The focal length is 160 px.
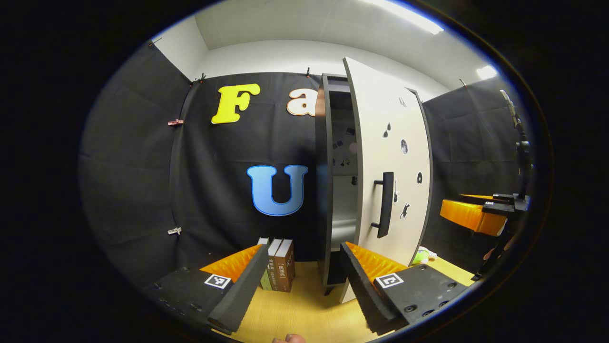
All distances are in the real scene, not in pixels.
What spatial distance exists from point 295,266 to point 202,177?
0.780 metres

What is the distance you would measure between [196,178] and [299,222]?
65.1cm

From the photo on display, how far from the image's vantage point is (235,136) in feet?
2.523

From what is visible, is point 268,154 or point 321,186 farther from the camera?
point 268,154

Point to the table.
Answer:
[304,309]

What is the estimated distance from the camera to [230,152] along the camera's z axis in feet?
2.500

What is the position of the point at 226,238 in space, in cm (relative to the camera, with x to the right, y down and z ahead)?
(-45.3, 42.8, 73.1)

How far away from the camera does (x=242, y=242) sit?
74.8cm

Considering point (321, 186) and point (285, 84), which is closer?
point (321, 186)

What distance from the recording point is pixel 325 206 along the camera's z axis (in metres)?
0.432

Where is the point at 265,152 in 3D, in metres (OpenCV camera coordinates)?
(-0.208, -0.131, 0.791)

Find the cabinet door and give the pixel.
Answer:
[380,162]

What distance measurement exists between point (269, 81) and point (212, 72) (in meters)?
0.509

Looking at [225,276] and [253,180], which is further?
[253,180]

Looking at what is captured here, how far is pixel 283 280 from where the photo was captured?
0.467 m

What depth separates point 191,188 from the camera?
0.694 meters

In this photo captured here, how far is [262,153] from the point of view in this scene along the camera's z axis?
0.789 meters

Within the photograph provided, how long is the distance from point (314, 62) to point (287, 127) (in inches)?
27.33

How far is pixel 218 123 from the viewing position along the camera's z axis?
2.437ft
